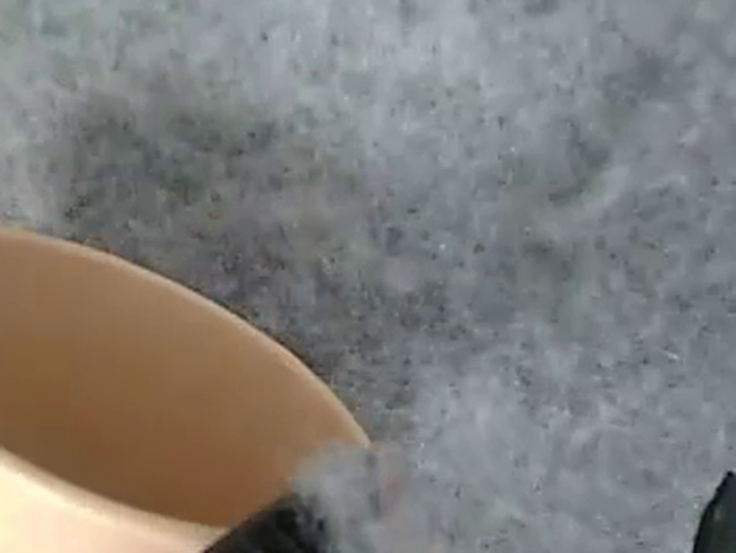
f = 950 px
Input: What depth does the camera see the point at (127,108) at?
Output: 164 millimeters
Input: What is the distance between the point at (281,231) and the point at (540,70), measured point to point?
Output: 51 millimeters
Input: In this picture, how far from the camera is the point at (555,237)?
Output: 161 millimeters
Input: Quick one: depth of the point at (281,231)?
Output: 165 millimeters
